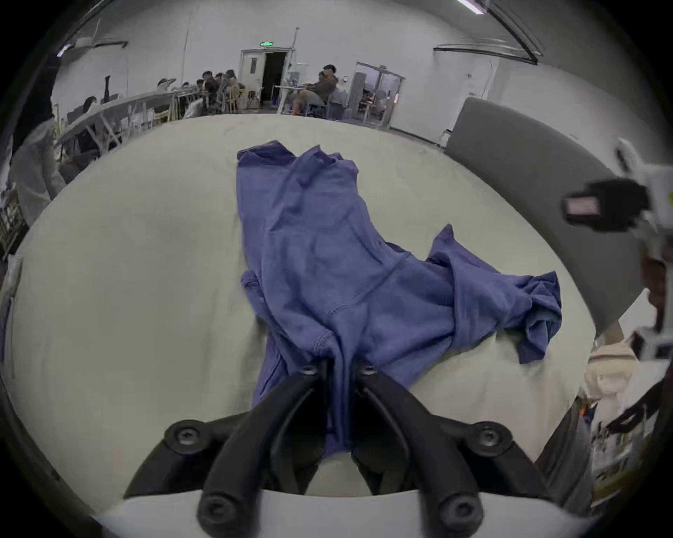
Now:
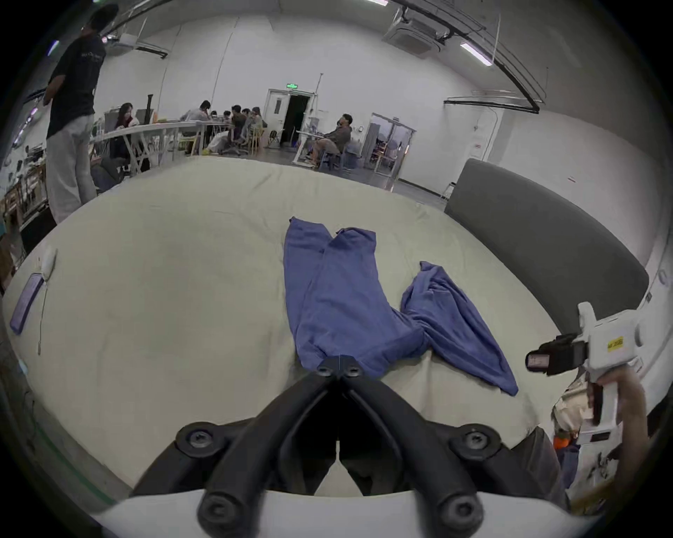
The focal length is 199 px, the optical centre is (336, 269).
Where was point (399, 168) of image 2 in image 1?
[390, 117]
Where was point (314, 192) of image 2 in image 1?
[294, 131]
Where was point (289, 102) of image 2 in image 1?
[265, 60]
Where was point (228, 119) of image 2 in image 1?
[201, 86]
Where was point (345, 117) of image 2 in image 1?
[328, 67]
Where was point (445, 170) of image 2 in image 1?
[439, 118]
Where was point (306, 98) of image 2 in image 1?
[283, 54]
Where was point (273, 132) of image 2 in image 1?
[252, 92]
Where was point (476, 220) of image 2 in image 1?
[480, 161]
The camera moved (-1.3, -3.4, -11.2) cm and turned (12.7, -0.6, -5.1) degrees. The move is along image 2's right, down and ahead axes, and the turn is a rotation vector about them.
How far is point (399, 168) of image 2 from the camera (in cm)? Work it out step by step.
In image 1: (390, 117)
Lens distortion: too large to triangulate
Depth by eye ≈ 657.1 cm
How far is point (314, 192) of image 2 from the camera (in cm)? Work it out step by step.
In image 1: (294, 131)
Lens distortion: too large to triangulate
Depth by eye ≈ 79.4 cm
